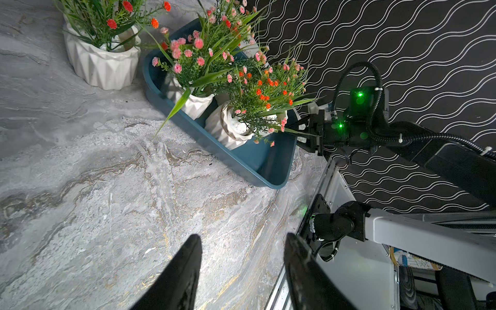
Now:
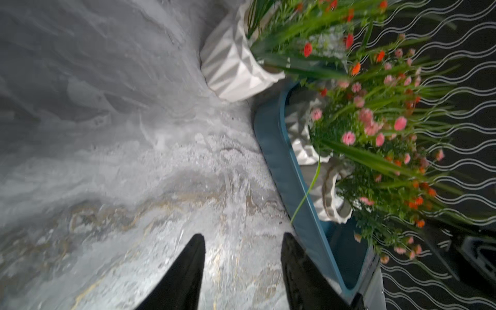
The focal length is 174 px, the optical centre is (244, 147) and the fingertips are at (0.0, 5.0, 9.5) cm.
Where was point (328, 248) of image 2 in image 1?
[247, 167]
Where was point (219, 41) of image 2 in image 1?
[67, 46]
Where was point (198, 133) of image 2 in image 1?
[95, 122]
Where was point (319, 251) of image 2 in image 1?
[245, 171]
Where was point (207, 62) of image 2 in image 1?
[74, 66]
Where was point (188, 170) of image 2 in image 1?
[98, 151]
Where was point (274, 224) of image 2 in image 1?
[204, 167]
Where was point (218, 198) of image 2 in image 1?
[137, 162]
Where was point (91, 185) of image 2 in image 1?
[10, 185]
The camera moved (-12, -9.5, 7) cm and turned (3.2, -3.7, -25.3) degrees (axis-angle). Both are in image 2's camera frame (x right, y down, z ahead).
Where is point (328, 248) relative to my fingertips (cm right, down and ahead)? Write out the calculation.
In image 1: (247, 167)
Lens distortion: small
Without the rotation = (247, 167) rotated by (-3.2, 3.7, 25.3) degrees = (247, 178)
Shift in x = 247 − 328 = -81 px
Pixels from centre = 247 − 244 = 3 px
Depth = (focal length × move right − pixels from centre × move ahead) ÷ shift = (174 × (-12) − 3 × 7) ÷ (-81) = (-2088 − 21) ÷ (-81) = -2109 ÷ (-81) = 26.0 cm
Right of the camera ≈ 12.6 cm
Down from the camera ≈ 14.1 cm
Offset = (right, down, depth) − fingertips = (12.6, 14.1, 26.0) − (0.0, 5.0, 9.5) = (12.6, 9.1, 16.5) cm
Between the fingers? no
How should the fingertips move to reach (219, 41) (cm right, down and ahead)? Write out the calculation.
In image 1: (67, 46)
Lens distortion: small
Without the rotation = (67, 46) rotated by (-3.2, 3.7, 25.3) degrees = (146, 6)
Shift in x = 146 − 219 = -73 px
Pixels from centre = 146 − 244 = -98 px
Depth = (focal length × move right − pixels from centre × move ahead) ÷ shift = (174 × (-12) − (-98) × 7) ÷ (-73) = (-2088 − (-686)) ÷ (-73) = -1402 ÷ (-73) = 19.2 cm
Right of the camera ≈ -2.8 cm
Down from the camera ≈ -11.0 cm
Offset = (right, down, depth) − fingertips = (-2.8, -11.0, 19.2) − (0.0, 5.0, 9.5) = (-2.8, -16.0, 9.7) cm
Between the fingers? no
